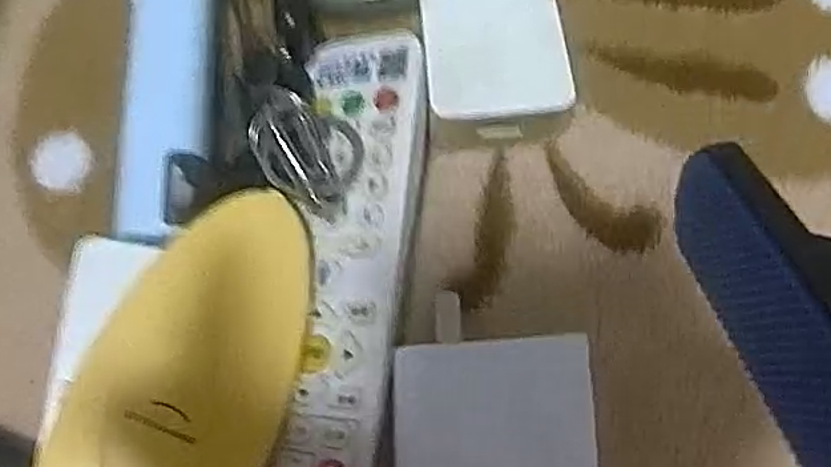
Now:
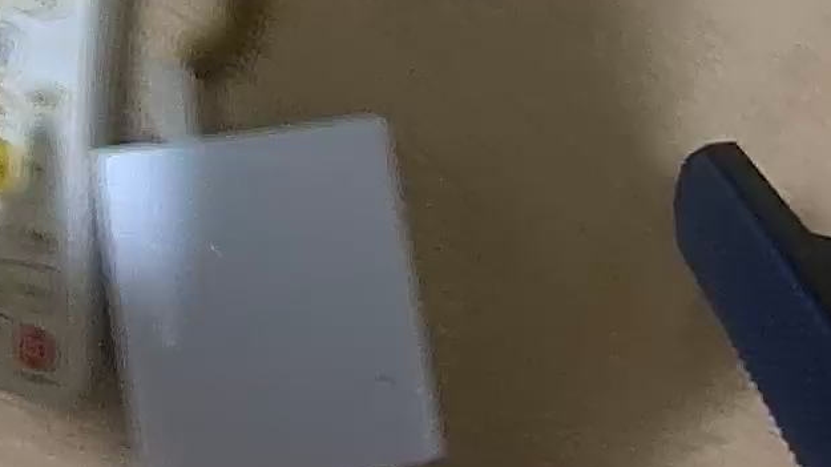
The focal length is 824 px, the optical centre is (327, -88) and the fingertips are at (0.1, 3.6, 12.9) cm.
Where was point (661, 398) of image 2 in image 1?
out of view
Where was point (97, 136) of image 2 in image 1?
[392, 338]
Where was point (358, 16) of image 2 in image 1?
[566, 269]
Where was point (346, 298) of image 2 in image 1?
[553, 446]
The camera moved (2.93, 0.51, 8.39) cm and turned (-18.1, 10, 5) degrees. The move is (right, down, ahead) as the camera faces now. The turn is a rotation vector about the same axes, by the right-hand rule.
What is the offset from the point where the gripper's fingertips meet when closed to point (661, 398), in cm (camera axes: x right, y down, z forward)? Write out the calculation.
Match in image 1: out of view, so can't triangulate
Depth by eye ≈ 13.5 cm
Right of the camera ≈ 6.8 cm
Down from the camera ≈ 9.8 cm
From the fingertips = (right, down, depth) − fingertips = (6.8, 9.8, 13.5) − (0.1, 3.6, 12.9) = (6.7, 6.2, 0.6) cm
Between the fingers? no
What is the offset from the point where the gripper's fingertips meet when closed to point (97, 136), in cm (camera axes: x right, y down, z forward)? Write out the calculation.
Match in image 1: (392, 338)
Lens distortion: too large to triangulate
Depth by eye ≈ 14.1 cm
Right of the camera ≈ -4.1 cm
Down from the camera ≈ 4.0 cm
From the fingertips = (right, down, depth) − fingertips = (-4.1, 4.0, 14.1) − (0.1, 3.6, 12.9) = (-4.2, 0.4, 1.2) cm
Between the fingers? maybe
